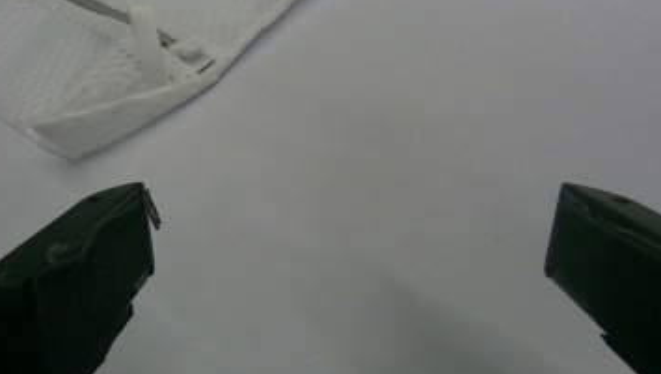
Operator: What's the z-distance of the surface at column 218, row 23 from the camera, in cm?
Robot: 22 centimeters
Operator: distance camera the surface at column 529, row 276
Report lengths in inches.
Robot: 6 inches
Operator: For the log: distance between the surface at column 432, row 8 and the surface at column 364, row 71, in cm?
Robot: 6 centimeters
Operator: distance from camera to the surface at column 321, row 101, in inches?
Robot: 8 inches
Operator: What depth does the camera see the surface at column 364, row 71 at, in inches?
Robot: 8 inches
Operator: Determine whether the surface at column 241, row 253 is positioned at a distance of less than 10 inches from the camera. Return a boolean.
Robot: true
